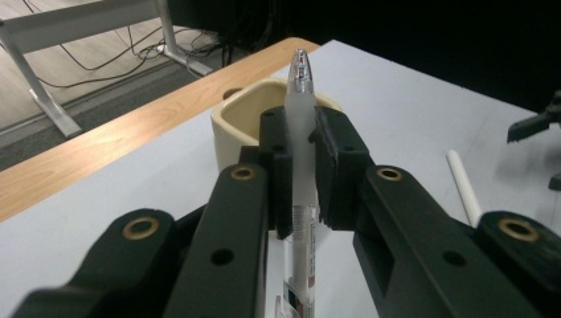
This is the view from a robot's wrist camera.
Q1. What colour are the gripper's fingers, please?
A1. Black

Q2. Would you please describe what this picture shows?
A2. A black robotic gripper holds a clear pen upright above a white surface with a wooden edge, with a cream container behind it and a slim white stick lying to the right.

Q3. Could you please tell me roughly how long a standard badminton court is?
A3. A standard badminton court is about 13.4 metres long.

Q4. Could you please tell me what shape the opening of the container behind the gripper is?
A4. Square with rounded corners

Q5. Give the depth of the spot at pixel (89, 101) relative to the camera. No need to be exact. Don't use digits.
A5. Fifty-seven inches.

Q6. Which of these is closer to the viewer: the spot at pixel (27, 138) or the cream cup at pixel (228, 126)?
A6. The cream cup at pixel (228, 126).

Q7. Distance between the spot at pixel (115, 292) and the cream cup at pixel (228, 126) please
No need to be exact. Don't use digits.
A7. Six inches.

